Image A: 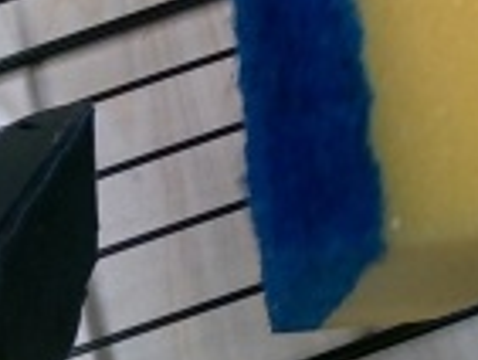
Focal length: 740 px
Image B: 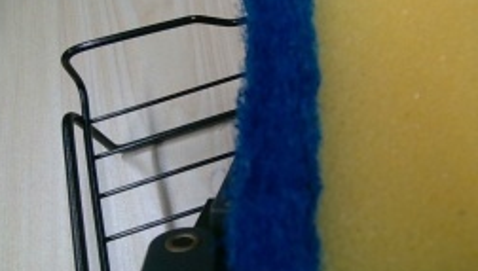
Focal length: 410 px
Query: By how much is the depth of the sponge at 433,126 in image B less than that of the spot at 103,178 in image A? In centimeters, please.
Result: 14.3 cm
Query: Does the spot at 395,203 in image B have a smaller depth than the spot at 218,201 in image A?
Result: yes
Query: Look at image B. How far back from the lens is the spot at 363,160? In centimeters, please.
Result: roughly 6.0 cm
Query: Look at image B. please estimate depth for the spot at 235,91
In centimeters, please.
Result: roughly 21.7 cm
